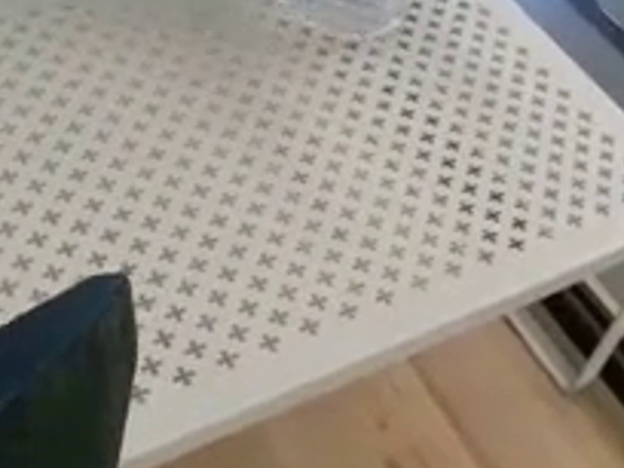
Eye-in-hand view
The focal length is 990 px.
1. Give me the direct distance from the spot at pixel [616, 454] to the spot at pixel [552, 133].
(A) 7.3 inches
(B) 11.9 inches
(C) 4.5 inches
A
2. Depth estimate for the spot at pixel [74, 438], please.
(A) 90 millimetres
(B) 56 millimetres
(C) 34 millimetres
A
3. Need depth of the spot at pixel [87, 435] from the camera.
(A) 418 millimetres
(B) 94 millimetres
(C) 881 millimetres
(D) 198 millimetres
B
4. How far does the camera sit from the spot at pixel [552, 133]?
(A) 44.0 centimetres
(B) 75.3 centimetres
A
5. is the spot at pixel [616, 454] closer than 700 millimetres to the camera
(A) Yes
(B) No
A
